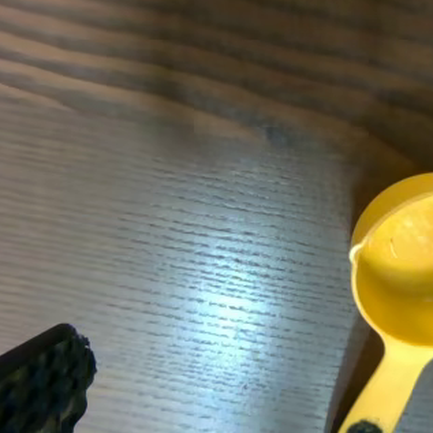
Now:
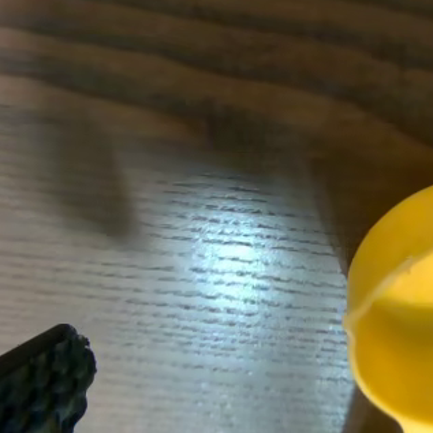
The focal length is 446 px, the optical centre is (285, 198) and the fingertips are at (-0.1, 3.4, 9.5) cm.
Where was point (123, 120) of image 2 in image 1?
[216, 126]
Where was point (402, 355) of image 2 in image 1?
[386, 300]
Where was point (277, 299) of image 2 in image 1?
[300, 259]
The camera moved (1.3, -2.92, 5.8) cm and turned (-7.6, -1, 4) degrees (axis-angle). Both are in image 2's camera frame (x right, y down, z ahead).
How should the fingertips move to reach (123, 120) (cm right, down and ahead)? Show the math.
In image 1: (216, 126)
Lens distortion: small
Corrected for the turn = (216, 126) rotated by (7.6, 1, -4) degrees = (215, 69)
Parallax in x = 215 - 123 = 92 px
Pixels from centre = 215 - 285 = -70 px
Depth = (focal length * move right - pixels from centre * move ahead) / parallax = (446 * 1.3 - (-70) * 5.8) / 92 = (579.8 - (-406)) / 92 = 985.8 / 92 = 10.7 cm
Right of the camera = (x - centre x) * depth / focal length = (123 - 285) * 10.7 / 446 = -3.9 cm
Down from the camera = (y - centre y) * depth / focal length = (120 - 198) * 10.7 / 446 = -1.9 cm
From the fingertips = (right, down, depth) - fingertips = (-3.9, -1.9, 10.7) - (-0.1, 3.4, 9.5) = (-3.8, -5.3, 1.2) cm
Between the fingers? no
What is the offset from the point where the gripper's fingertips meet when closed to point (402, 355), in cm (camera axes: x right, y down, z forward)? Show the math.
In image 1: (386, 300)
Lens distortion: small
Corrected for the turn = (386, 300) rotated by (7.6, 1, -4) degrees = (397, 232)
Parallax in y = 232 - 355 = -123 px
Pixels from centre = 232 - 198 = 34 px
Depth = (focal length * move down - pixels from centre * move ahead) / parallax = (446 * (-2.92) - 34 * 5.8) / (-123) = (-1302.32 - 197.2) / (-123) = -1499.52 / (-123) = 12.2 cm
Right of the camera = (x - centre x) * depth / focal length = (402 - 285) * 12.2 / 446 = 3.2 cm
Down from the camera = (y - centre y) * depth / focal length = (355 - 198) * 12.2 / 446 = 4.3 cm
From the fingertips = (right, down, depth) - fingertips = (3.2, 4.3, 12.2) - (-0.1, 3.4, 9.5) = (3.3, 0.9, 2.7) cm
Between the fingers? no
